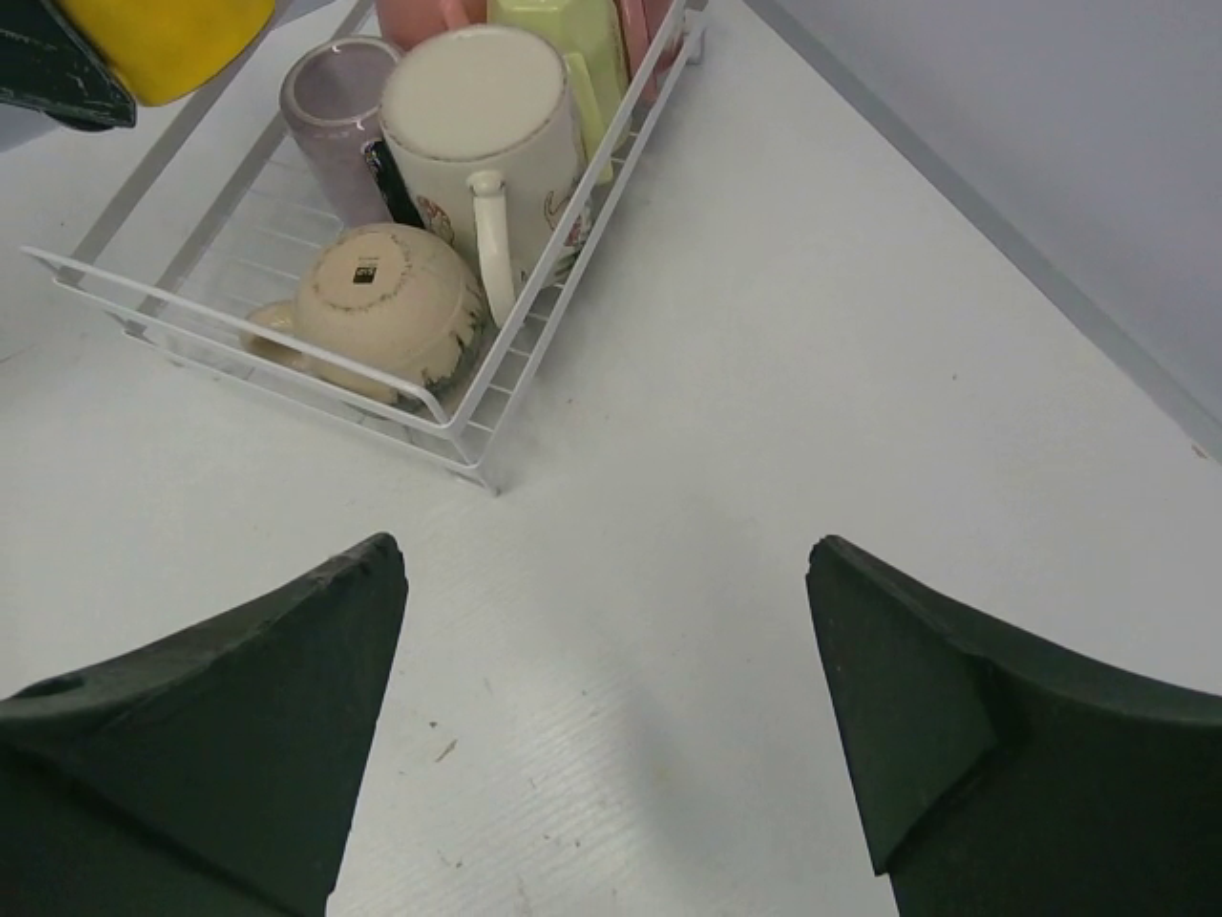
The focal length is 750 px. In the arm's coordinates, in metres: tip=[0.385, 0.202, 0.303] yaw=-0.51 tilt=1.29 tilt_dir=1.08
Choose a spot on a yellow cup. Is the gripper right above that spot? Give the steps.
Yellow cup: pixel (163, 46)
Going straight down, the gripper lands at: (645, 697)
Gap right in the picture ≈ -0.198 m
Gap up in the picture ≈ 0.248 m
Picture right, in the arm's axes = (cos(yaw), sin(yaw)) = (cos(-0.51), sin(-0.51)) = (0.873, -0.488)
Picture up, in the arm's axes = (-sin(yaw), cos(yaw)) = (0.488, 0.873)
Move = gap right × picture right + gap up × picture up = -0.198 × (0.873, -0.488) + 0.248 × (0.488, 0.873) = (-0.052, 0.313) m
New position = tip + move = (0.385, 0.202) + (-0.052, 0.313) = (0.333, 0.515) m
Length of the move = √((-0.052)² + 0.313²) = 0.317 m
Lined up (within 0.02 m)? 0.317 ≥ 0.02, so no
